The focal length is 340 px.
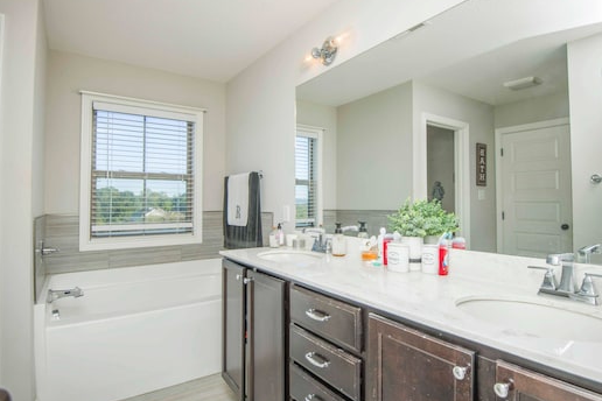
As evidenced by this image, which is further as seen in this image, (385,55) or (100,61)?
(100,61)

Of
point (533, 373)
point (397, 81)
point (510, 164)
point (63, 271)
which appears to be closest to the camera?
point (533, 373)

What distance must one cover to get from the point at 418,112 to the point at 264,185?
1514 mm

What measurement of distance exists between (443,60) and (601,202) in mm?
882

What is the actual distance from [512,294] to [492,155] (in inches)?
22.7

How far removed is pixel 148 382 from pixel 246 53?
2602 millimetres

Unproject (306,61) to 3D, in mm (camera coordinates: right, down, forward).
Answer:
(35, -987, 2363)

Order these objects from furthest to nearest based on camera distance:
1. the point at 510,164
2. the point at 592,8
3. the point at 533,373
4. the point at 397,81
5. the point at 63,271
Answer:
the point at 63,271, the point at 397,81, the point at 510,164, the point at 592,8, the point at 533,373

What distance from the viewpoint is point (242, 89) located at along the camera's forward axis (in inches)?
128

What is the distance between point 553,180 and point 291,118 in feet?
5.57

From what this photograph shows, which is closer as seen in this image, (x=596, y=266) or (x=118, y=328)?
(x=596, y=266)

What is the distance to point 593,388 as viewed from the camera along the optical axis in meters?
0.68

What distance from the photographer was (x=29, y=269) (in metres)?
1.79

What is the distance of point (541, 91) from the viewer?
1.27 metres

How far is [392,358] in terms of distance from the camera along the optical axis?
3.46ft

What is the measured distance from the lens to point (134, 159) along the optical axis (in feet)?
10.3

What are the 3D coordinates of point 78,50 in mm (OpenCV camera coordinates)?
(-1875, -1264, 2772)

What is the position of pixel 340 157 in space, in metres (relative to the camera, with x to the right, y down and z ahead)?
(0.25, -0.28, 2.18)

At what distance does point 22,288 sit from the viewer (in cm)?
179

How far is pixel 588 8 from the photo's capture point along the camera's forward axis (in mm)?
1125

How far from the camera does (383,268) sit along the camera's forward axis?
5.39 feet

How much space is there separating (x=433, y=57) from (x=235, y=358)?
2011mm
